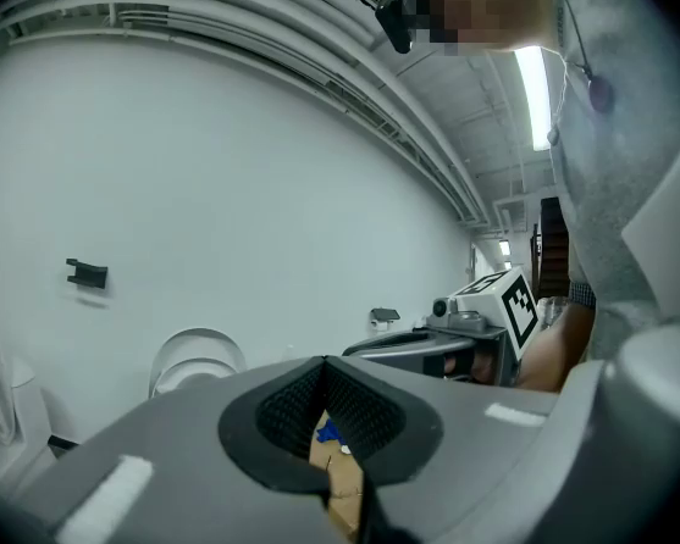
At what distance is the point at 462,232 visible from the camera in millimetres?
2880

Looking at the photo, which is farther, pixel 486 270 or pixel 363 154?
pixel 486 270

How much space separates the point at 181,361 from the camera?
0.447 metres

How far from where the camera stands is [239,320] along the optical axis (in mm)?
791

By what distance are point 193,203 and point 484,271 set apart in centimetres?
535.9

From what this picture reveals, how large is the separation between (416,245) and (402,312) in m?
0.696

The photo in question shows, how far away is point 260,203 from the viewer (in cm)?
85.6

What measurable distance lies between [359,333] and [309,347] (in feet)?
1.326

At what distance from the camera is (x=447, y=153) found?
1.419 meters

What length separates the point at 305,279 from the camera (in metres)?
1.016

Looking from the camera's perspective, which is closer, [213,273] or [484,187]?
[213,273]

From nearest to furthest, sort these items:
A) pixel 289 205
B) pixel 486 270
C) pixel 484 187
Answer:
1. pixel 289 205
2. pixel 484 187
3. pixel 486 270

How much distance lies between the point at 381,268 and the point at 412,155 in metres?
1.212

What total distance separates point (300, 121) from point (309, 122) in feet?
0.233

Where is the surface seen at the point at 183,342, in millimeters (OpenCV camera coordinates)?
(-508, 237, 466)

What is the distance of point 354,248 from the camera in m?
1.252

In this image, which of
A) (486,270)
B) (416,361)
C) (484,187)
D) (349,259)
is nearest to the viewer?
(416,361)

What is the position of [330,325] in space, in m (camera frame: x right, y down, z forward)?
(-0.058, 0.331, 1.120)

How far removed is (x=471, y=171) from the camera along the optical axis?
196.6 centimetres

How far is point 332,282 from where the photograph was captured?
1133 mm

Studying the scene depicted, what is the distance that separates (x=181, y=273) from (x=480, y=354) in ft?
3.098

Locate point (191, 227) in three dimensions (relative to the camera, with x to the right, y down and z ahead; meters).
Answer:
(-0.652, -0.195, 0.652)
